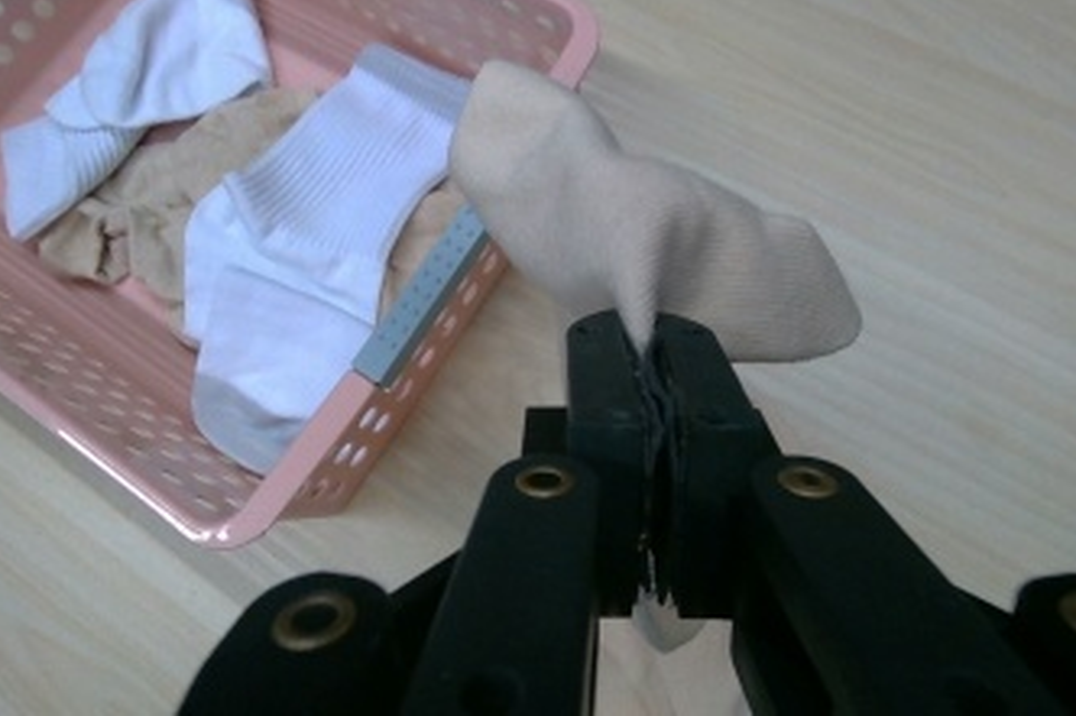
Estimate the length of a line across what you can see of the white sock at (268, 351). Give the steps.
Actual size ≈ 6.7 cm
Edges: (217, 445), (300, 295)
Size in pixels = √((300 − 217)² + (445 − 295)²) = 171 px
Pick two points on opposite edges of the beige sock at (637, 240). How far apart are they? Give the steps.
Actual size ≈ 9.5 cm
Edges: (454, 138), (833, 349)
Size in pixels = √((833 − 454)² + (349 − 138)²) = 434 px
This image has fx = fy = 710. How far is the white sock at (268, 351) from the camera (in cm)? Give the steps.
Depth = focal length × actual size / size in pixels = 710 × 6.7 / 171 = 27.8 cm
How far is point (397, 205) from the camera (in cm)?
29.9
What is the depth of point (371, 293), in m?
0.292
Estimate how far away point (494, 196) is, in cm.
14.7
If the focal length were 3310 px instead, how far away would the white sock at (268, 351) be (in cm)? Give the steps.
Depth = focal length × actual size / size in pixels = 3310 × 6.7 / 171 = 129.7 cm
